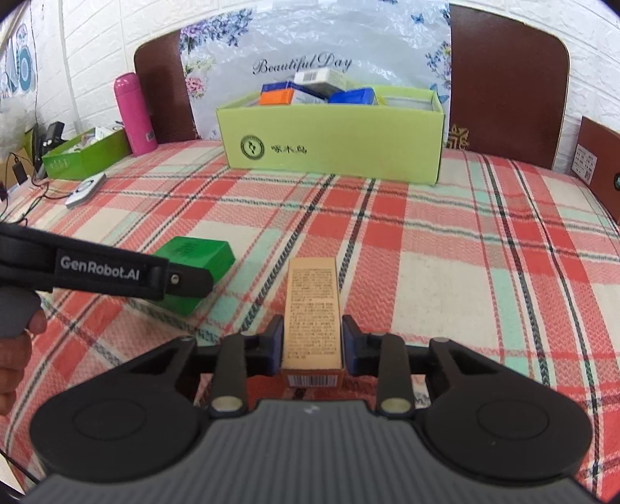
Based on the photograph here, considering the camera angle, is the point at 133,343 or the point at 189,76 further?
the point at 189,76

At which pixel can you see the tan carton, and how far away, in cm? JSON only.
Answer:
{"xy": [312, 310], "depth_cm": 13.6}

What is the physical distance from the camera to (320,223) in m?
0.264

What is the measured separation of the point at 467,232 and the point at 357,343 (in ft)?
0.648

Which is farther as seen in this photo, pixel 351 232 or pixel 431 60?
pixel 431 60

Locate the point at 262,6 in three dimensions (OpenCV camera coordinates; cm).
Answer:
(-8.1, -40.4, 34.1)

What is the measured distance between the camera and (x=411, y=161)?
0.957 feet

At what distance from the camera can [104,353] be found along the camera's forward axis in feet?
0.533

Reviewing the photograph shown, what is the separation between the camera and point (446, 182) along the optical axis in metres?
0.309

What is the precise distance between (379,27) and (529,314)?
41.2 cm

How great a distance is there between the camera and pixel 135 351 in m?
0.166

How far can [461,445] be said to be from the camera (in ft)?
0.129

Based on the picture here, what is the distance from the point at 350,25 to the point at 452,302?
406 millimetres

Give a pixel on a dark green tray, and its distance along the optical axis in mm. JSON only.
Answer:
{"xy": [83, 155], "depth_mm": 431}

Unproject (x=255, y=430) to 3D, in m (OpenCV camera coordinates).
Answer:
(-0.011, 0.035, 0.048)

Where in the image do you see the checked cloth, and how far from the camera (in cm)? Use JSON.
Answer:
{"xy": [446, 252], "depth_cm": 22.5}

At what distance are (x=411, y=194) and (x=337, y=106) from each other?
123mm

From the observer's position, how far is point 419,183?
307 mm

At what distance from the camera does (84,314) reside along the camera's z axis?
0.631ft

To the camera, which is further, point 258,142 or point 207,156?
point 207,156
